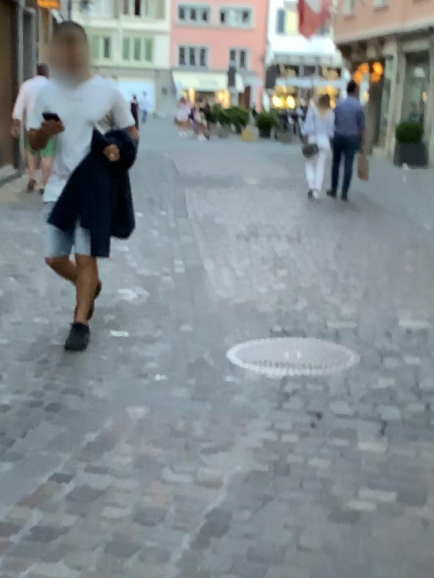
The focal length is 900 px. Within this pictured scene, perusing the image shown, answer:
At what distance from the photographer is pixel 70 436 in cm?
351

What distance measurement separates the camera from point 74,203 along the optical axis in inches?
181

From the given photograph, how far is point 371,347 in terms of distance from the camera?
16.4ft

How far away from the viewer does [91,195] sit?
14.9 feet

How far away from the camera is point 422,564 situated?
259cm

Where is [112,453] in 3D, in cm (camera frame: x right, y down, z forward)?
(-39, 62, 336)

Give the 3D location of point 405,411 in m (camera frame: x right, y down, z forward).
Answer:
(0.84, 0.54, 3.99)

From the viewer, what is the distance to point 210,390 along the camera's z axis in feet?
13.7

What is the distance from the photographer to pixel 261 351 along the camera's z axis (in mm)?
4832

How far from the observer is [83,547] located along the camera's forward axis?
2628 millimetres

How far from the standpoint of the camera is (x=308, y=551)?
264 cm
